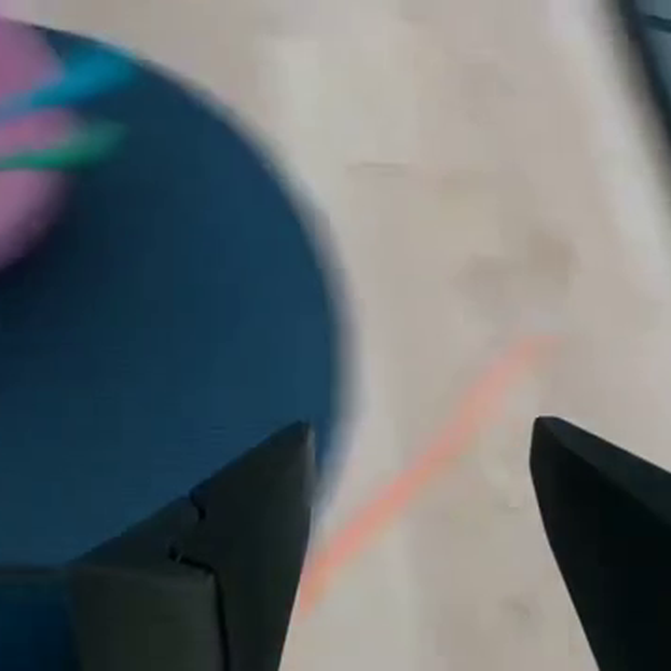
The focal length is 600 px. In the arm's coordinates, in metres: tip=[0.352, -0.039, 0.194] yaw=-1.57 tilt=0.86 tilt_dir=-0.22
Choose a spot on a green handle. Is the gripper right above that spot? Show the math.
Green handle: pixel (43, 153)
Where the gripper would land: (279, 563)
Offset right in the image ≈ -0.117 m
Offset up in the image ≈ 0.143 m
Image right, in the arm's axes = (cos(yaw), sin(yaw)) = (cos(-1.57), sin(-1.57)) = (0.001, -1.000)
Image up, in the arm's axes = (-sin(yaw), cos(yaw)) = (1.000, 0.001)
Move = offset right × image right + offset up × image up = -0.117 × (0.001, -1.000) + 0.143 × (1.000, 0.001) = (0.143, 0.117) m
Goal = tip + move = (0.352, -0.039) + (0.143, 0.117) = (0.495, 0.078) m
Distance to move = √(0.143² + 0.117²) = 0.185 m
Lined up (within 0.02 m)? 0.185 ≥ 0.02, so no
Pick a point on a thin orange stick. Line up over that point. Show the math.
Thin orange stick: pixel (414, 474)
Where the gripper would land: (279, 563)
Offset right in the image ≈ 0.068 m
Offset up in the image ≈ 0.047 m
Image right, in the arm's axes = (cos(yaw), sin(yaw)) = (cos(-1.57), sin(-1.57)) = (0.001, -1.000)
Image up, in the arm's axes = (-sin(yaw), cos(yaw)) = (1.000, 0.001)
Move = offset right × image right + offset up × image up = 0.068 × (0.001, -1.000) + 0.047 × (1.000, 0.001) = (0.047, -0.068) m
Goal = tip + move = (0.352, -0.039) + (0.047, -0.068) = (0.399, -0.107) m
Distance to move = √(0.047² + (-0.068)²) = 0.083 m
Already lined up (within 0.02 m)? 0.083 ≥ 0.02, so no
